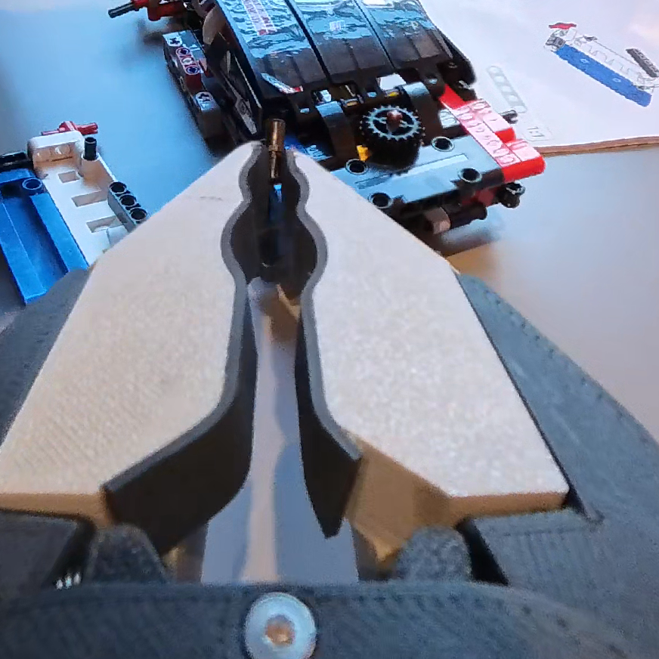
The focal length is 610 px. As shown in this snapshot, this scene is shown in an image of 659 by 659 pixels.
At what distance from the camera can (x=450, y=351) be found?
8.6 centimetres

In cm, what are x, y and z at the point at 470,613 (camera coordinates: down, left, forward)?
(2.3, -1.1, 5.8)

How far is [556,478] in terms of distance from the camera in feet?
0.240

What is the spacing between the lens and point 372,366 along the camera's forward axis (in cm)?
8.3

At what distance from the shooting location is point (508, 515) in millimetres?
70

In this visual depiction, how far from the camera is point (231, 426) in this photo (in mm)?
75

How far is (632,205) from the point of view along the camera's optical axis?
0.260 m

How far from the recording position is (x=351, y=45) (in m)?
0.203

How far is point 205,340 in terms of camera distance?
0.084m

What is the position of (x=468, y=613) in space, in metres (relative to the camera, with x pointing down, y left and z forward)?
(0.023, -0.011, 0.058)

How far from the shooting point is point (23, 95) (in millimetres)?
270
